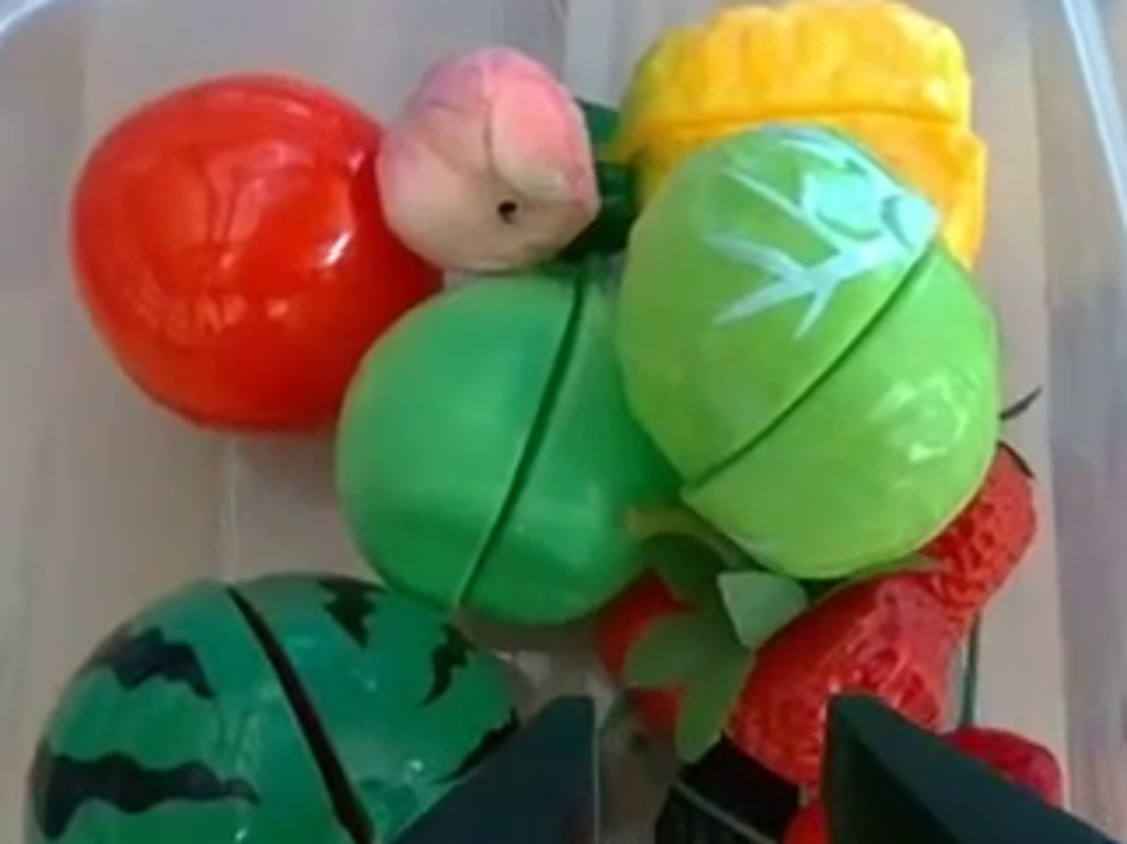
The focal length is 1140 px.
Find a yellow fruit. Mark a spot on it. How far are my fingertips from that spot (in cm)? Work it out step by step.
Where the fingertips would meet: at (725, 748), depth ≈ 10.9 cm
Yellow fruit: at (841, 61), depth ≈ 16.4 cm
Forward = object depth - fingertip depth = 16.4 - 10.9 = 5.5 cm
Right of the fingertips ≈ 2.2 cm
Down from the fingertips ≈ -9.0 cm
Distance = √(forward² + right² + down²) = √(5.5² + 2.2² + (-9.0)²) = 10.8 cm
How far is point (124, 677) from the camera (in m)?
0.142
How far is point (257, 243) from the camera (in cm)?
16.1
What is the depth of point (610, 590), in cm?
15.7
